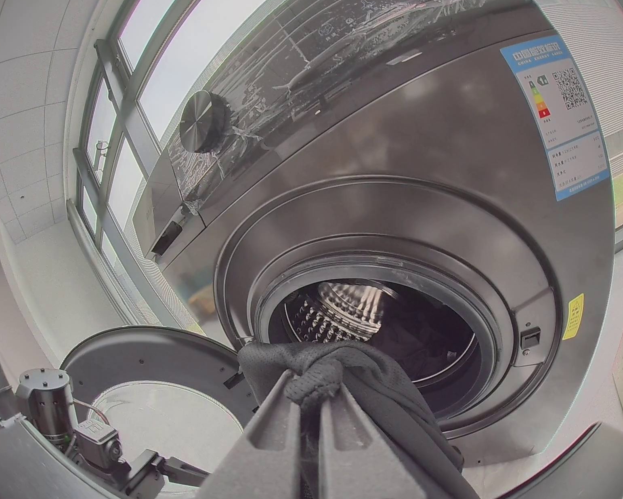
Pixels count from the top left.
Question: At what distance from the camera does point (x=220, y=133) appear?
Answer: It's 16.7 centimeters away.

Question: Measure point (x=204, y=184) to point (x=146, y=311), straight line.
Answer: ~323.1 centimeters

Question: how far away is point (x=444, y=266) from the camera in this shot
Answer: 16.0 centimeters.

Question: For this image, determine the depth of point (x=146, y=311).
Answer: 237.1 centimeters or so.

